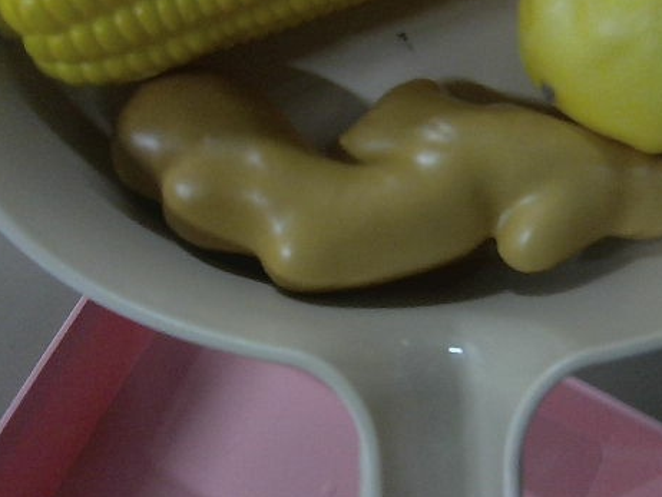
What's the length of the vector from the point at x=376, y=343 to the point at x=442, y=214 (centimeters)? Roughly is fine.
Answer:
Estimated: 3 centimeters.
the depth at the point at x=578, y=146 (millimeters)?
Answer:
It's 131 millimeters away.
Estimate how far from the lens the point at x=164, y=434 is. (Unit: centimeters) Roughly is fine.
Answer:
42 centimeters from the camera.
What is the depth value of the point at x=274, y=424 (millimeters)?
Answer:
Depth: 423 millimeters.
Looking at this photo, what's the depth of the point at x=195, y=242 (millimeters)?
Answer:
Approximately 140 millimeters.
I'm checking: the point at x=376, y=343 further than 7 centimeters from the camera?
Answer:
Yep.
